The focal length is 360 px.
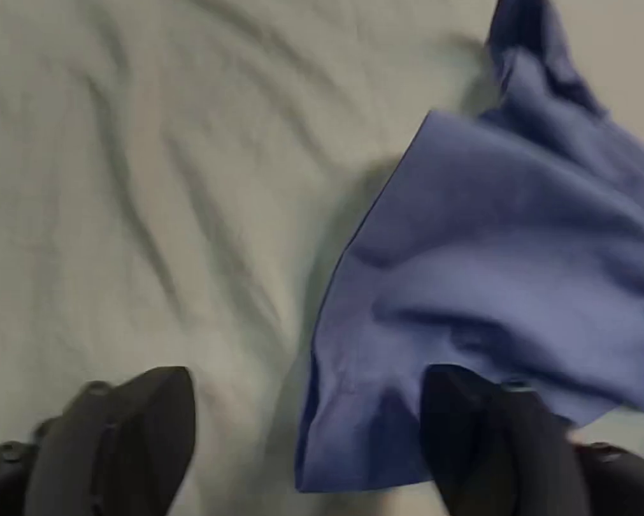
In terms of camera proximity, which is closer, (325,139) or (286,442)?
(286,442)

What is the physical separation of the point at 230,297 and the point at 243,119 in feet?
0.252

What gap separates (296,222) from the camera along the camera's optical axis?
5.26 inches

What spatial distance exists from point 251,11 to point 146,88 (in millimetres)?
80

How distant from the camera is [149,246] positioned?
0.123 m

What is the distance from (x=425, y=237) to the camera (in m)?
0.133

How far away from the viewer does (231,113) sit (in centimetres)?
14.6

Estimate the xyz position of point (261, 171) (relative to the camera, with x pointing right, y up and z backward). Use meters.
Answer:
(-0.024, 0.034, -0.138)

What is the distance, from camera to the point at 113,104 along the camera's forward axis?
5.47 inches

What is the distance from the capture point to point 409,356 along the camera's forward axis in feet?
0.410

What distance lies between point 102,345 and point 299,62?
6.06 inches

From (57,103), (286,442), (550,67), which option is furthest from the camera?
(550,67)

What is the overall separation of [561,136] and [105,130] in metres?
0.214

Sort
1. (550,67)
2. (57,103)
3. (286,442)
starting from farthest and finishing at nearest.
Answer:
(550,67) > (57,103) > (286,442)

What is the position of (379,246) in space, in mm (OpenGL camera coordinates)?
(21, 4, -133)

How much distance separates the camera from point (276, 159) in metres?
0.141

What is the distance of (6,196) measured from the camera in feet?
0.389

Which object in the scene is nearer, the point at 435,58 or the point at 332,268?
the point at 332,268

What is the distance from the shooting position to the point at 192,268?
4.86 inches

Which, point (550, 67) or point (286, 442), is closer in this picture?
point (286, 442)

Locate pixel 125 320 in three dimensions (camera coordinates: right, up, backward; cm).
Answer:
(-7.0, -2.4, -11.7)

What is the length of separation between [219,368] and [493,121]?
0.166 m

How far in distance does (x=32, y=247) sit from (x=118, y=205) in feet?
0.145
